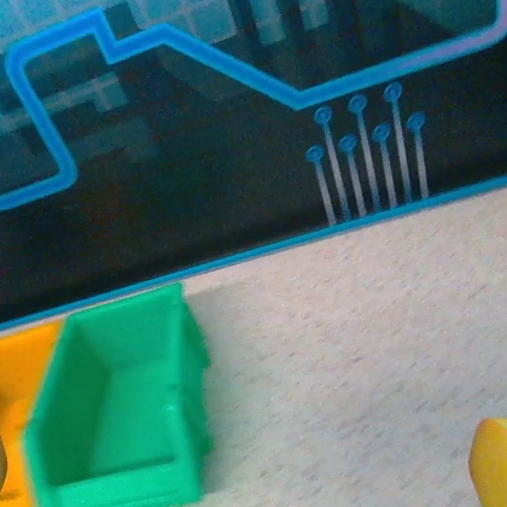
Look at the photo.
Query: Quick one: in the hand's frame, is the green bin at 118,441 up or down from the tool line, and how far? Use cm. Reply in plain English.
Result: It's 24.0 cm down in the gripper's frame.
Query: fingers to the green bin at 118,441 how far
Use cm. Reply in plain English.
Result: 34.7 cm from the fingertips.
